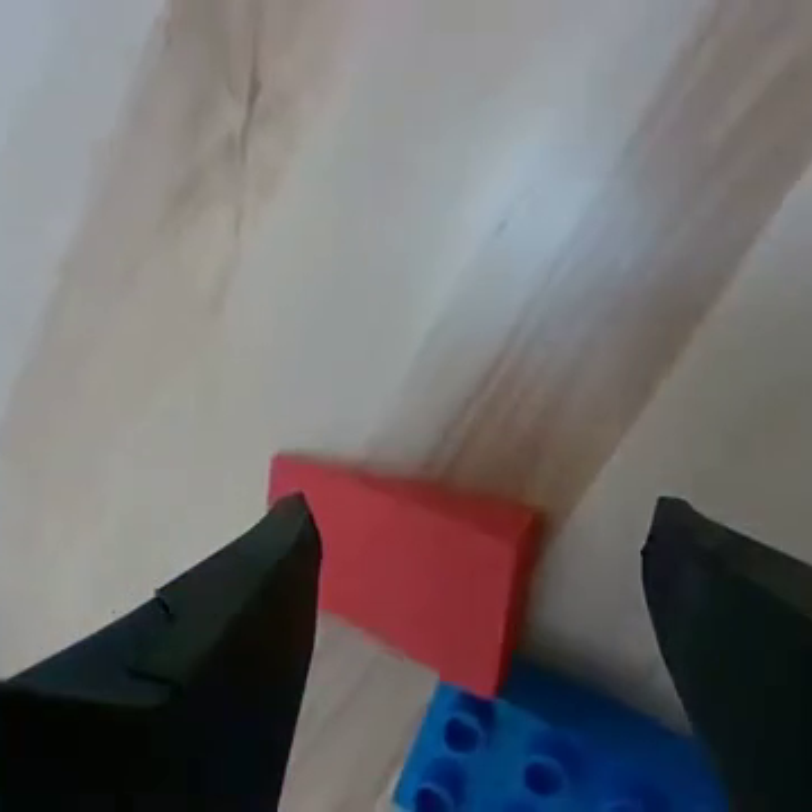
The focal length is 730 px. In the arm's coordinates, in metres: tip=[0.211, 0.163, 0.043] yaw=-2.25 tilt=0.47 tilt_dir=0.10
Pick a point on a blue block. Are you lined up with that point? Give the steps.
Blue block: at (546, 747)
Where the gripper would land: (513, 513)
Offset right in the image: about 0.007 m
Offset up in the image: about -0.041 m
Image right, in the arm's axes = (cos(yaw), sin(yaw)) = (cos(-2.25), sin(-2.25)) = (-0.628, -0.778)
Image up, in the arm's axes = (-sin(yaw), cos(yaw)) = (0.778, -0.628)
Move = offset right * image right + offset up * image up = 0.007 * (-0.628, -0.778) + (-0.041) * (0.778, -0.628) = (-0.036, 0.020) m
Target = tip + move = (0.211, 0.163) + (-0.036, 0.020) = (0.175, 0.183) m
Length of the move = sqrt((-0.036)^2 + 0.020^2) = 0.041 m
Lined up (within 0.02 m)? 0.041 >= 0.02, so no
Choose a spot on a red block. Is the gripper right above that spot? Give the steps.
Red block: at (431, 544)
Where the gripper would land: (513, 513)
Offset right in the image: about -0.013 m
Offset up in the image: about -0.006 m
Image right, in the arm's axes = (cos(yaw), sin(yaw)) = (cos(-2.25), sin(-2.25)) = (-0.628, -0.778)
Image up, in the arm's axes = (-sin(yaw), cos(yaw)) = (0.778, -0.628)
Move = offset right * image right + offset up * image up = -0.013 * (-0.628, -0.778) + (-0.006) * (0.778, -0.628) = (0.003, 0.014) m
Target = tip + move = (0.211, 0.163) + (0.003, 0.014) = (0.214, 0.177) m
Length of the move = sqrt(0.003^2 + 0.014^2) = 0.014 m
Lined up (within 0.02 m)? 0.014 < 0.02, so yes
